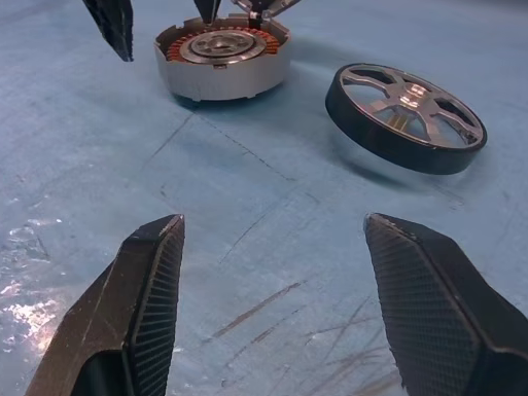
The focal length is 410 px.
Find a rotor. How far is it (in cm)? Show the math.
Position in the image: (406, 117)
Endpoints: (330, 87), (477, 151)
Apparent size = sqrt((477 - 330)^2 + (151 - 87)^2) = 160 px
True size ≈ 7.7 cm
Depth = focal length * true size / apparent size = 410 * 7.7 / 160 = 19.7 cm
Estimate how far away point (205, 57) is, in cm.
26.5
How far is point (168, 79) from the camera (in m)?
0.276
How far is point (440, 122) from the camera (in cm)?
24.0
